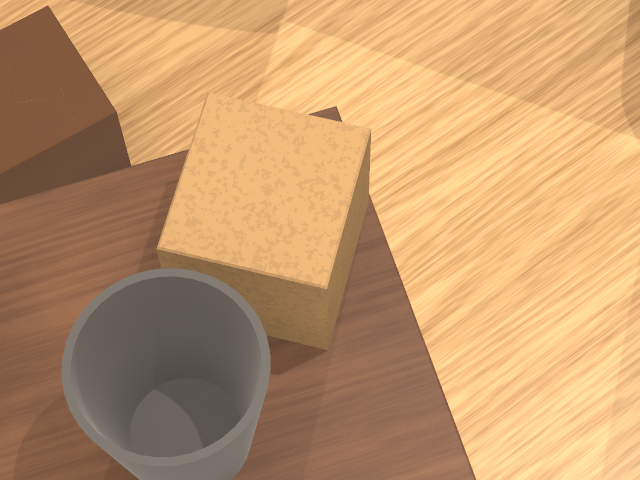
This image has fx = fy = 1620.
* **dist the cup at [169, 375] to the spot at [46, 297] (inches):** 2.4
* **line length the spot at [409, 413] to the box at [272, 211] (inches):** 3.8
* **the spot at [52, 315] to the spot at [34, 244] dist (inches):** 1.2
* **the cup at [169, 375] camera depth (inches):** 23.6
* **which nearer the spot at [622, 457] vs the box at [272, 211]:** box at [272, 211]
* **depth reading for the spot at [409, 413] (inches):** 23.7
